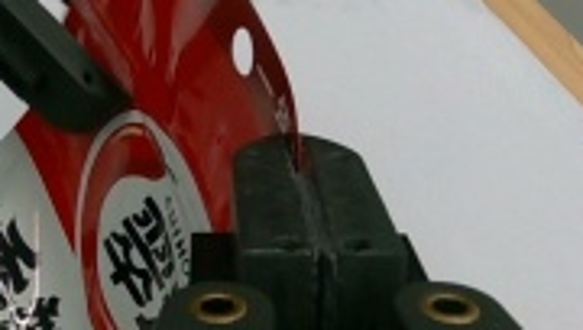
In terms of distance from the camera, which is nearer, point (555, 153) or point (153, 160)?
point (153, 160)

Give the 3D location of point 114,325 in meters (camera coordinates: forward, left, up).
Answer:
(0.172, 0.044, -0.040)

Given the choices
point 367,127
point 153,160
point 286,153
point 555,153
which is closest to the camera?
point 286,153

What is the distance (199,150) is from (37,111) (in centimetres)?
5.9

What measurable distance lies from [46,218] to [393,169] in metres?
0.227

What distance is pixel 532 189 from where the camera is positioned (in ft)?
1.330

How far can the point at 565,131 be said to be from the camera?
1.474ft

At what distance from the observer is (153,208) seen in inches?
6.11

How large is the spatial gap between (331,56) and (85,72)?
11.02 inches

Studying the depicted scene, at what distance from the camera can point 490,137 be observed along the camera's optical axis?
0.424 meters

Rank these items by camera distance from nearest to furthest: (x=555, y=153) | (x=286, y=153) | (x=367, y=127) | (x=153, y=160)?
(x=286, y=153) → (x=153, y=160) → (x=367, y=127) → (x=555, y=153)

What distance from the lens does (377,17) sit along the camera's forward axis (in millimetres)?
468

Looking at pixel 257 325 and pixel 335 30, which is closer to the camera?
pixel 257 325

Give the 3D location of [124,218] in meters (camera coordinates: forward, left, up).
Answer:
(0.163, 0.039, -0.013)

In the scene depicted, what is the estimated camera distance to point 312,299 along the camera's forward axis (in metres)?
0.081

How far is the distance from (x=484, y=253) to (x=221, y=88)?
0.262m

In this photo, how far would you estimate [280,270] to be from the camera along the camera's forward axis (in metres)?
0.080

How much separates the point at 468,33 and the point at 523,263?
0.185 metres

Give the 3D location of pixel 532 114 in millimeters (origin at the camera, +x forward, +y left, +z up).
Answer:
(450, -148, 31)

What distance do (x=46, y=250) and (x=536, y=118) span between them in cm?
34.4

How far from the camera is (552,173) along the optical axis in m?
0.419

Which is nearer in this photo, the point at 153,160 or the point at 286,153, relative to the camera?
the point at 286,153

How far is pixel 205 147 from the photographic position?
0.446 ft
